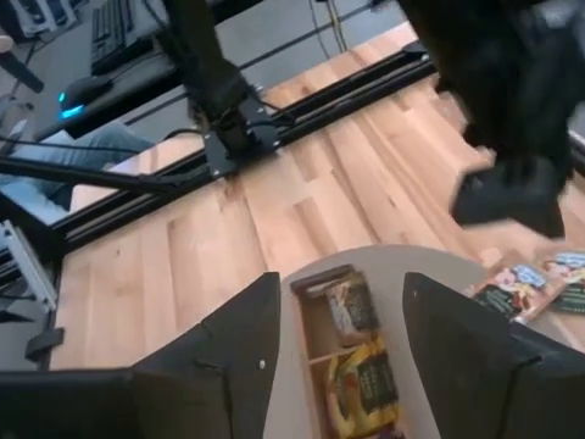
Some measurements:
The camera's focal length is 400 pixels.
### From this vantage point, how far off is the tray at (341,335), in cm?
Roughly 37.4 cm from the viewpoint.

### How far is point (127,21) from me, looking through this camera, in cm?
I'd say 102.7 cm.

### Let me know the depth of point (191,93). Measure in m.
Approximately 0.552 m.

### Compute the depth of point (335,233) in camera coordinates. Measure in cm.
Point (335,233) sits about 51.5 cm away.

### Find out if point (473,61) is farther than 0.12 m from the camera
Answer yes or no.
yes

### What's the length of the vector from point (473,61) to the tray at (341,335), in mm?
Roughly 258 mm in a straight line.

